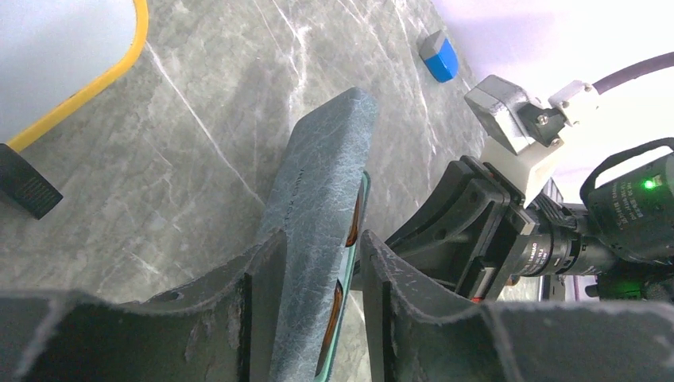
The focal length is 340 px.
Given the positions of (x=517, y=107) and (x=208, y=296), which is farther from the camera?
(x=517, y=107)

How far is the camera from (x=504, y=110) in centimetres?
19.6

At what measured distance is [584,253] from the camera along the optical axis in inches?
9.54

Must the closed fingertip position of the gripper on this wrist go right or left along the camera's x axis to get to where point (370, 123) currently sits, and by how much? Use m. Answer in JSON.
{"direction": "right", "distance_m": 0.025}

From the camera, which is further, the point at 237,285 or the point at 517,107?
the point at 517,107

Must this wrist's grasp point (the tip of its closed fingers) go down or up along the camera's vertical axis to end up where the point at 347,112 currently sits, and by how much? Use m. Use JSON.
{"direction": "up", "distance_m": 0.061}

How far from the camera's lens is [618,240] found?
0.217 metres

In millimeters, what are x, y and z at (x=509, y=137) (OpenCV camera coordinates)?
(103, -33, 203)

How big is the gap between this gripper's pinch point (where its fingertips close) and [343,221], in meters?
0.017

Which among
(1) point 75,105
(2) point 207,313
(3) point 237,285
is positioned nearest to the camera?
(2) point 207,313

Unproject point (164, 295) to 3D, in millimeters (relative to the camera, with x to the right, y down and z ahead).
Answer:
(-39, 23, 77)

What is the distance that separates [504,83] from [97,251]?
0.242 meters

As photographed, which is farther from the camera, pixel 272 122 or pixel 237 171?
pixel 272 122

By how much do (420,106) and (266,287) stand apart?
1.091 feet

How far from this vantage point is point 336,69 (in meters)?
0.304

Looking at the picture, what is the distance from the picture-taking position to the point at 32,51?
0.123 meters

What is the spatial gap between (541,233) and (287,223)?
17.5 cm

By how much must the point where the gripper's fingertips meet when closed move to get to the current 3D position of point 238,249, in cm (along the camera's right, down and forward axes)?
(-5.5, 1.7, 6.4)

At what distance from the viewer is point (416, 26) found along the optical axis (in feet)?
1.361

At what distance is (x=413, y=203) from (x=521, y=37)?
0.343 m

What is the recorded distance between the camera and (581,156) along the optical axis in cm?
60.7

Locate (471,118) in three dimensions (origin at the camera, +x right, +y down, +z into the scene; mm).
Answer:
(189, -103, 477)

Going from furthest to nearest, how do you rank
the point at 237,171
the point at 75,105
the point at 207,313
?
the point at 237,171, the point at 75,105, the point at 207,313

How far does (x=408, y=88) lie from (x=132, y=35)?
0.284 meters

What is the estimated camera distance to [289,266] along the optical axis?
0.162 m

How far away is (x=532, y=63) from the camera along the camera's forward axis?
20.49 inches

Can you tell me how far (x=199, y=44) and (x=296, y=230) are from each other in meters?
0.140
